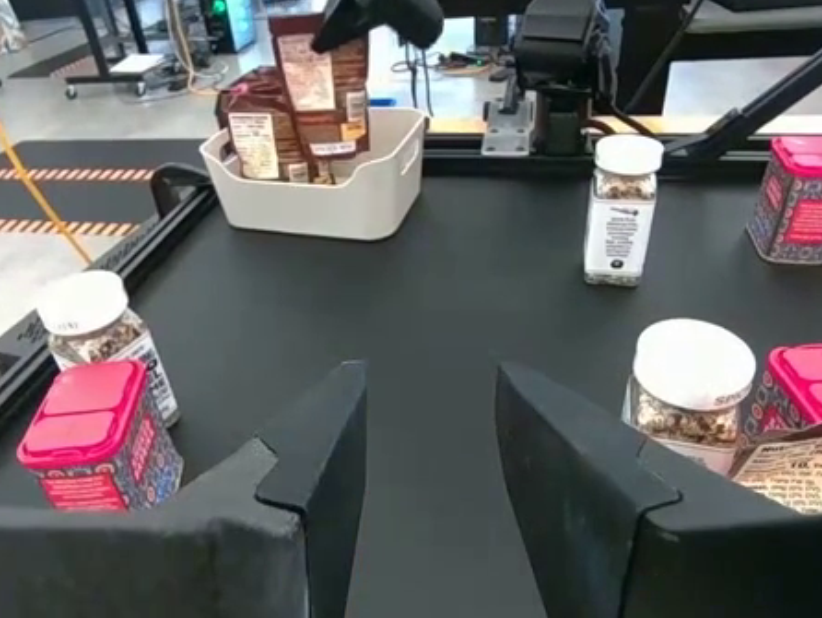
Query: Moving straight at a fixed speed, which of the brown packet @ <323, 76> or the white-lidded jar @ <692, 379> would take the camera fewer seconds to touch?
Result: the white-lidded jar
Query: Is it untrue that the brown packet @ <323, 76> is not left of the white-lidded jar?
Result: yes
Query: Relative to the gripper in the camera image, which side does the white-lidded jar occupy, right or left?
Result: right
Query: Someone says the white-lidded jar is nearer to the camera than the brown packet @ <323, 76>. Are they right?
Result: yes
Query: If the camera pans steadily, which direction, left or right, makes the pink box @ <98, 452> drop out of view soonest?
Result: right
